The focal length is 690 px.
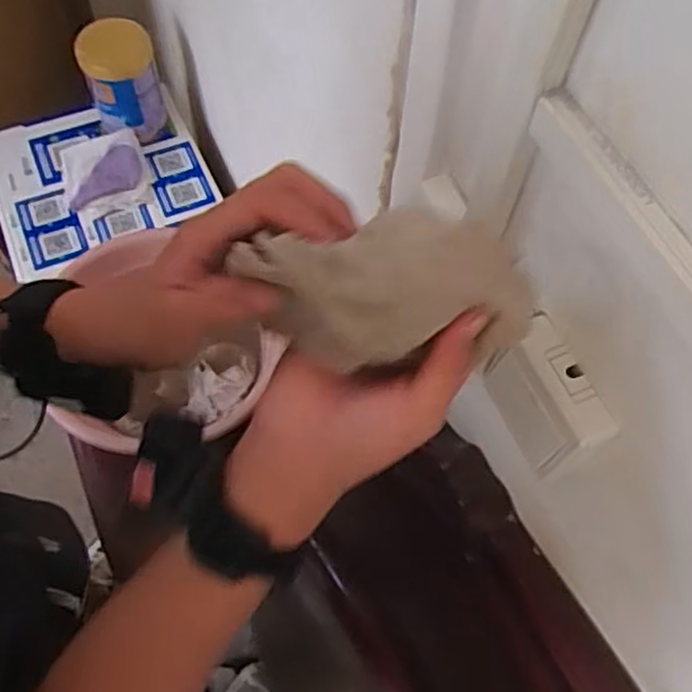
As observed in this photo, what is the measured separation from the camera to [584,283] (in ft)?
1.215

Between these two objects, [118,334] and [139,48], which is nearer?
[118,334]

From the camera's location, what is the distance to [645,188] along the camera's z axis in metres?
0.301

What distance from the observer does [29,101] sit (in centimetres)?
174.6

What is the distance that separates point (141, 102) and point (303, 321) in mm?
1011

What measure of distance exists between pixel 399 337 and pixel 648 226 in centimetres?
11.9

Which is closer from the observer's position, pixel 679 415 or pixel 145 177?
pixel 679 415

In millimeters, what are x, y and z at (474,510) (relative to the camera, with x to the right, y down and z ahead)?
(109, 139, 584)

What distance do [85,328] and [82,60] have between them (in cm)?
95.5

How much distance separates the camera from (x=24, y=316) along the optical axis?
1.259 ft

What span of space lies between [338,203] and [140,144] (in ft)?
3.436

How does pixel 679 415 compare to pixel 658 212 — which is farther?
pixel 679 415

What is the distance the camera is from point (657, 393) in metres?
0.355

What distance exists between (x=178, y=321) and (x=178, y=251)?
3.6 cm

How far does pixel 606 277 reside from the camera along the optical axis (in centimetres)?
35.2

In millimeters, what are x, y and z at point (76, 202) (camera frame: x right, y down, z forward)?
(-477, -254, 1223)

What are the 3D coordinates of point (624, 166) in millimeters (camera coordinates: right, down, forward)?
(124, -80, 308)

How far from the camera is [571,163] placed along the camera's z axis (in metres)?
0.333

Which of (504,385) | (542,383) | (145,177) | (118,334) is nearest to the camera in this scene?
(118,334)

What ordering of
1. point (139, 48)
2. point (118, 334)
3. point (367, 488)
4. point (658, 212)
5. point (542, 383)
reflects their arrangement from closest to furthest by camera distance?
1. point (658, 212)
2. point (118, 334)
3. point (542, 383)
4. point (367, 488)
5. point (139, 48)

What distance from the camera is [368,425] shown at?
333 mm

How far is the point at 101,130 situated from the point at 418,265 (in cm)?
114.3

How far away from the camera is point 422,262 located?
305mm
